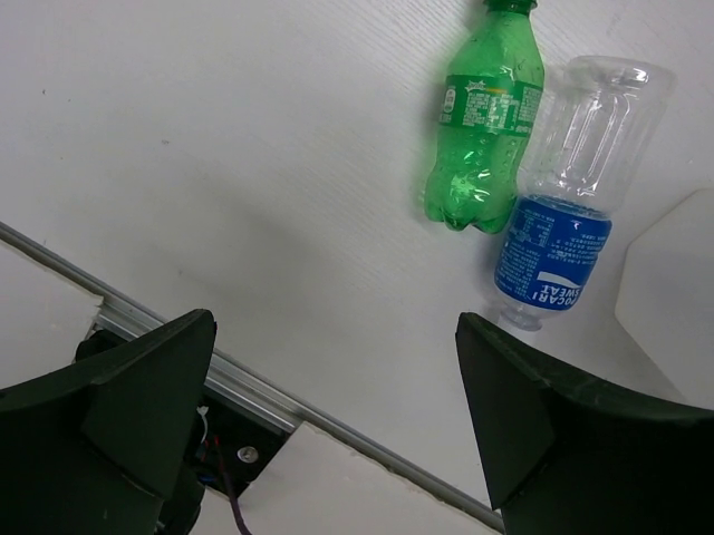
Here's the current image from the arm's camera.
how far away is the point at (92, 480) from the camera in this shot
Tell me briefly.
The depth is 8.2 centimeters.
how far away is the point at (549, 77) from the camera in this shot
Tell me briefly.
The depth is 30.9 centimeters.
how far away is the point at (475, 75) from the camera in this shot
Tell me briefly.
The depth is 26.6 centimeters.
